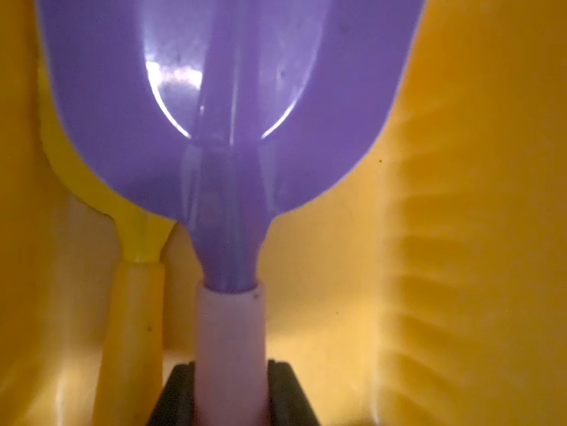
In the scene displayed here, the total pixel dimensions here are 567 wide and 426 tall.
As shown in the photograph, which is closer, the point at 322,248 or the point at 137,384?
the point at 137,384

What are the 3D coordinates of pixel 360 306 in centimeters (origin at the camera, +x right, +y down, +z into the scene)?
(3.1, 3.7, 14.2)

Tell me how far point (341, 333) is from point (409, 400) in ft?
0.113

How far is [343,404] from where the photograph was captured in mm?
140

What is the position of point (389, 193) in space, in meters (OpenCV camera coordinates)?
(0.043, -0.008, 0.143)

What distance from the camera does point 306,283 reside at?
13.3 cm

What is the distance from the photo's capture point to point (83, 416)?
0.349 feet

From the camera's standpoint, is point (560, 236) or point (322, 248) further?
point (322, 248)

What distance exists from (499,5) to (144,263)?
0.137m

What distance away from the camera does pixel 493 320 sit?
4.47 inches

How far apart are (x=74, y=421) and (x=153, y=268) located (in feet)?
0.209

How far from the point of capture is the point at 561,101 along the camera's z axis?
0.098 meters

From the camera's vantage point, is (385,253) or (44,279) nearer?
(44,279)

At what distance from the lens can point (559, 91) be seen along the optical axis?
0.098m

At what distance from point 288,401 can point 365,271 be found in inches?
2.94

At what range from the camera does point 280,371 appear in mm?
89

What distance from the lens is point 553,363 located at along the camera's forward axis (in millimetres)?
100
